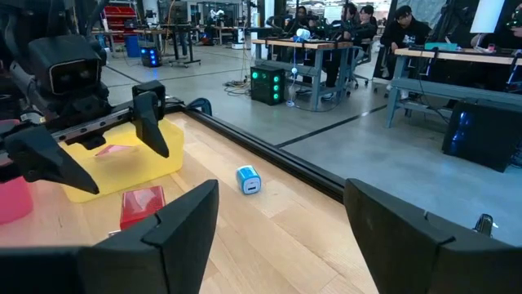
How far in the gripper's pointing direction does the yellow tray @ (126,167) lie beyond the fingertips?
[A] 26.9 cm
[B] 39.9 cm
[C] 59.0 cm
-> [A] 26.9 cm
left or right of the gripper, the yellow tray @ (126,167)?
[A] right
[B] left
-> [B] left
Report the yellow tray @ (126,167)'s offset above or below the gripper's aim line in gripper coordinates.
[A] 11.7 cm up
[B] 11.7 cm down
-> [B] 11.7 cm down
